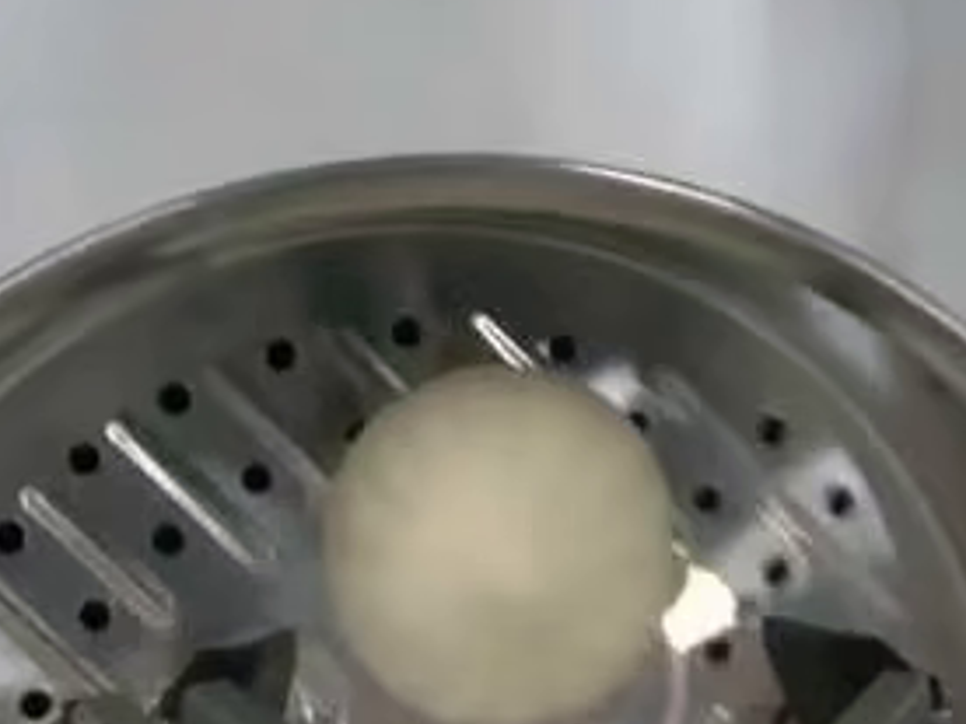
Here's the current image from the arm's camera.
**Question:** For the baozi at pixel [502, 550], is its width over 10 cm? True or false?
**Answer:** false

